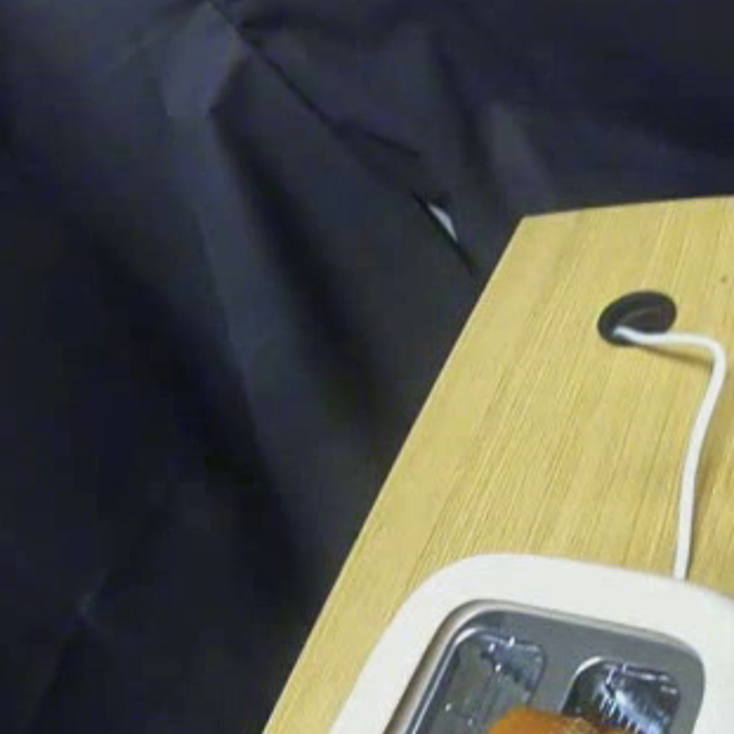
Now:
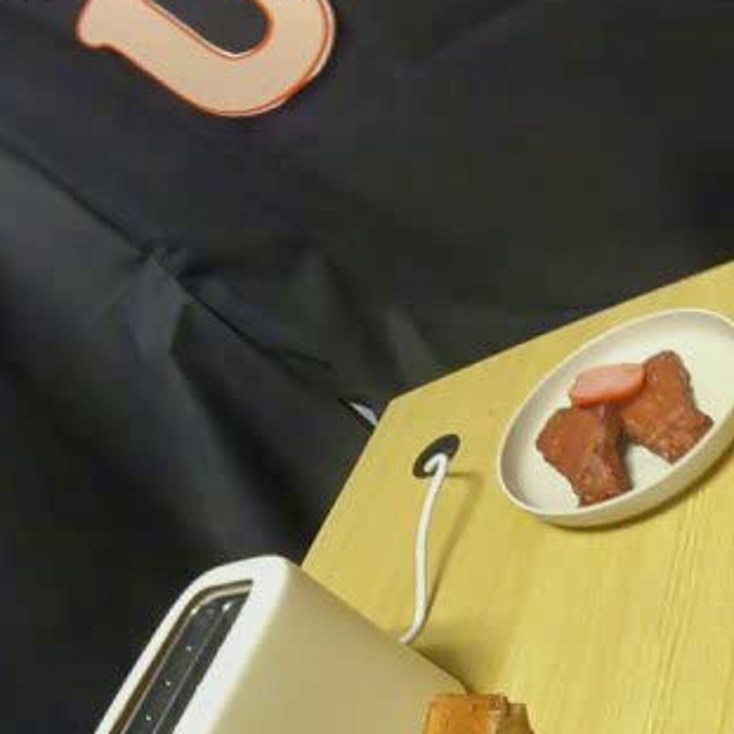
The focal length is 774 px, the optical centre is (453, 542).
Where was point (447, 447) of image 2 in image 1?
[648, 309]
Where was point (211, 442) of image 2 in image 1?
[243, 227]
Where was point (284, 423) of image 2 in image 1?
[342, 214]
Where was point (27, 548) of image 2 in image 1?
out of view
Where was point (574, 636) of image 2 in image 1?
out of view
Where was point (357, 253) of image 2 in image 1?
[501, 31]
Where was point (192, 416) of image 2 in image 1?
[224, 201]
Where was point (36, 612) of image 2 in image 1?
out of view
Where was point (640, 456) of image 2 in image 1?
out of view
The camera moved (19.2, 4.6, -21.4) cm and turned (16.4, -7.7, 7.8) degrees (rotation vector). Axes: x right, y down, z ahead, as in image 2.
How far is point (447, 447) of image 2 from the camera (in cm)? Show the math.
Same point in image 1: (648, 309)
Lens distortion: too large to triangulate
Depth ≈ 70.0 cm
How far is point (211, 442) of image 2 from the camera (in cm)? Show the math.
Same point in image 1: (243, 227)
Lens distortion: too large to triangulate
Depth ≈ 102.7 cm
